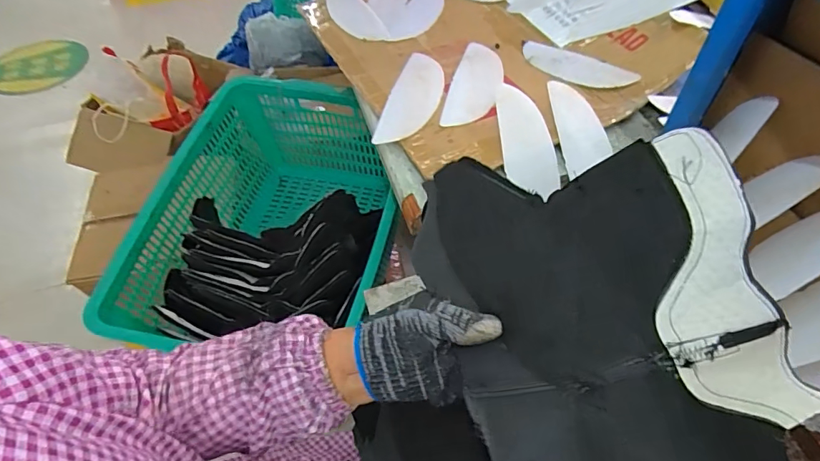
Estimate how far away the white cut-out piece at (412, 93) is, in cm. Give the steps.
Opposite edges: (425, 54), (379, 145)
Physical span: about 14.5 cm
Span in the image = sqrt((425 - 379)^2 + (145 - 54)^2) = 102 px
Focal length: about 460 px
Distance = focal length * physical span / span in the image = 460 * 14.5 / 102 = 65.4 cm
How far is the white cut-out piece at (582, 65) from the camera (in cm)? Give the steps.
Opposite edges: (522, 47), (638, 80)
Physical span: about 18.5 cm
Span in the image = sqrt((638 - 522)^2 + (80 - 47)^2) = 121 px
Distance = focal length * physical span / span in the image = 460 * 18.5 / 121 = 70.3 cm
